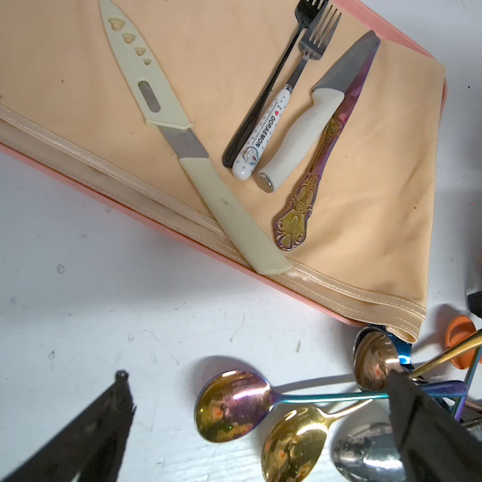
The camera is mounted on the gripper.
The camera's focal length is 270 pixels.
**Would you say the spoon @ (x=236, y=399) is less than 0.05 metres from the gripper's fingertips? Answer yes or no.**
No.

